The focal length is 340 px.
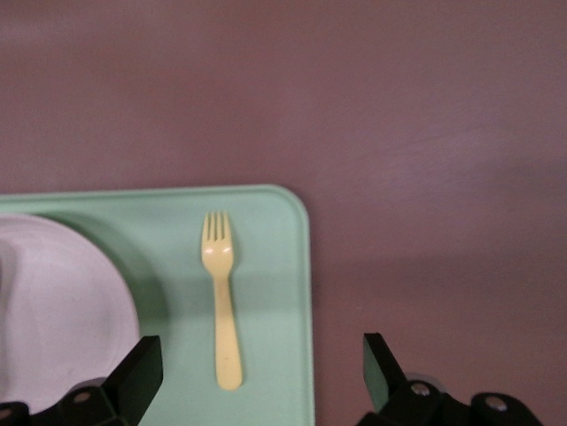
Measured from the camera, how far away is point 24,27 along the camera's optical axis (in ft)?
0.908

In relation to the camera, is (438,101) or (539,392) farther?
(539,392)

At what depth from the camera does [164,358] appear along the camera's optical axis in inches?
11.86

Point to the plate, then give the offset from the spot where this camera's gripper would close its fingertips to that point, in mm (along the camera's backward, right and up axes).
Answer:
(53,303), offset (-129, -190, -17)

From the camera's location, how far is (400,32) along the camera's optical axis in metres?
0.277

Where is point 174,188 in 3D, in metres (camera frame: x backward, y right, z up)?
(-0.287, -0.093, 0.022)

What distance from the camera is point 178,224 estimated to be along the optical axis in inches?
11.43

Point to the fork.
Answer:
(222, 294)

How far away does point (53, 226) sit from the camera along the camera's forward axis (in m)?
0.279

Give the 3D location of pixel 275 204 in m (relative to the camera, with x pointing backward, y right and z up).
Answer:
(-0.288, -0.008, 0.008)

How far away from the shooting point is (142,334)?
0.980 feet

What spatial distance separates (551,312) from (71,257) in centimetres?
42.1

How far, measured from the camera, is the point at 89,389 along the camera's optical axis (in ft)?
0.350

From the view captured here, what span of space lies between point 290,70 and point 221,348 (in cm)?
24.2

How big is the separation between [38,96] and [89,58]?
5.4cm

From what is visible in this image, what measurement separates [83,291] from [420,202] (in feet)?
0.977

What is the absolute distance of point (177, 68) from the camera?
0.280m

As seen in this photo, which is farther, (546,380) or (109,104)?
(546,380)

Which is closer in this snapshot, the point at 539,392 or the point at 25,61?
the point at 25,61
